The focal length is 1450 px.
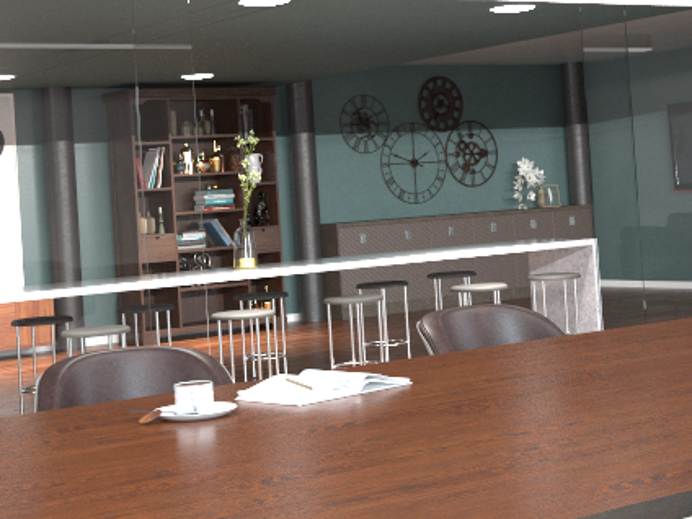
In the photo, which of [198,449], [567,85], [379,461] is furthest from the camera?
[567,85]

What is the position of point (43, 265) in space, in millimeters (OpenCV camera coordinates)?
(-1071, 18, 5156)

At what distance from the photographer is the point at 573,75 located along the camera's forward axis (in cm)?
1411

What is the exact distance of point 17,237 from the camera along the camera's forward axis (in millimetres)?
5101

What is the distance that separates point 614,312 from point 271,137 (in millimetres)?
5631

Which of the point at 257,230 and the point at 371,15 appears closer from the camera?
the point at 371,15

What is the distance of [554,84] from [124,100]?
946 cm

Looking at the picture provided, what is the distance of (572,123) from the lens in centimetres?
1415

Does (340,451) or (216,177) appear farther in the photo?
(216,177)

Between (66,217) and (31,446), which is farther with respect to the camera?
(66,217)

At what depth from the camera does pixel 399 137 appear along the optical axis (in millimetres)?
13186

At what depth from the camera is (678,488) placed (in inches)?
66.6

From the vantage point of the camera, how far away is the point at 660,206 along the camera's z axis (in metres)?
6.86

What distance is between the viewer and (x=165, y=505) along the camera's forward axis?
1791mm

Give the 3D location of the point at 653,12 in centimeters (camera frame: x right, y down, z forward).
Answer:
(147, -118, 684)

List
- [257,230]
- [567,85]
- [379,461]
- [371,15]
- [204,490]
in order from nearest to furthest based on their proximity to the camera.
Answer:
[204,490] → [379,461] → [371,15] → [257,230] → [567,85]

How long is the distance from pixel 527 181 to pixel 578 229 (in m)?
0.68

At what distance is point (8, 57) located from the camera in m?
5.07

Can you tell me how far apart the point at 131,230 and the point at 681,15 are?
10.2 feet

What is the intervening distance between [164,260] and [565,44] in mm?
7509

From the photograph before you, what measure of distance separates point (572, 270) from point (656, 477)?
7.39 metres

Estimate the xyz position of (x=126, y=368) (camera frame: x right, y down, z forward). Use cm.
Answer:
(-48, 23, 319)

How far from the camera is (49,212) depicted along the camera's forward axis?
16.9 feet
